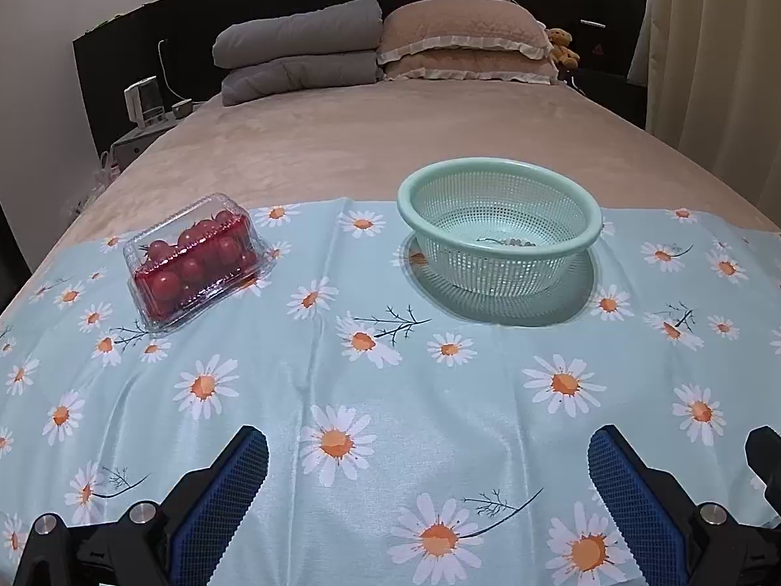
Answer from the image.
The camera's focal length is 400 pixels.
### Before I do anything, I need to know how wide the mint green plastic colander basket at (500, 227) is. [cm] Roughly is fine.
18 cm

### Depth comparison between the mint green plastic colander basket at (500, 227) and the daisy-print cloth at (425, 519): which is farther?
The mint green plastic colander basket is the more distant one.

